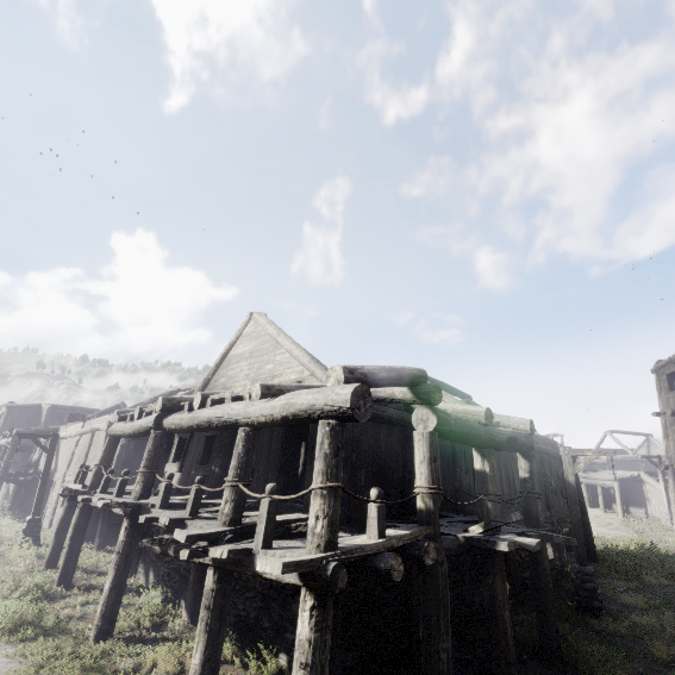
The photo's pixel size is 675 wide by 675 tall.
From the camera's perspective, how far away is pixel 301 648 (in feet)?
14.4

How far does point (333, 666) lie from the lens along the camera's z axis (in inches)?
259

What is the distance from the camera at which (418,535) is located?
234 inches

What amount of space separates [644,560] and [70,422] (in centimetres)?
3278

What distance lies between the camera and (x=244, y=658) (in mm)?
7077

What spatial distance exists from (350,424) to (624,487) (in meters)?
36.3

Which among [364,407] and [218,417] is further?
[218,417]

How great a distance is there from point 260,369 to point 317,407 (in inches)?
258

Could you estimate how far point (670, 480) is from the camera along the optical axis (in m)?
20.3

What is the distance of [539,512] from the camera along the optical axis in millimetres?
9292

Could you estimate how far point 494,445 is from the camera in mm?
8531

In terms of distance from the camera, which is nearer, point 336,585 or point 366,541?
point 336,585

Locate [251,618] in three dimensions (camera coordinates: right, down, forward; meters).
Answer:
(-1.94, 6.40, 8.39)

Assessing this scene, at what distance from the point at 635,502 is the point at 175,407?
38098 millimetres

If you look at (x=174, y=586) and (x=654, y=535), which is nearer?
(x=174, y=586)

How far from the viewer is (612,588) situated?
13475 mm

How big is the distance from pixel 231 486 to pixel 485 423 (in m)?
5.64

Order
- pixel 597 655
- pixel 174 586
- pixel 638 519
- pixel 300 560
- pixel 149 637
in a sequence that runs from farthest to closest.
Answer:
pixel 638 519 → pixel 174 586 → pixel 149 637 → pixel 597 655 → pixel 300 560

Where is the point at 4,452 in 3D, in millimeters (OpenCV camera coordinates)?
(-21874, 7732, 24697)

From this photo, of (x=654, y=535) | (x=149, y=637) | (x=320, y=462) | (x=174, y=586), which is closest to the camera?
(x=320, y=462)

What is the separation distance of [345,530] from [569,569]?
11.9 metres

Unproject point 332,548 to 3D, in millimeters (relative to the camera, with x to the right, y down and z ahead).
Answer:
(-64, 2775, 4872)

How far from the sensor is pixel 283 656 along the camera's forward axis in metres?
7.39
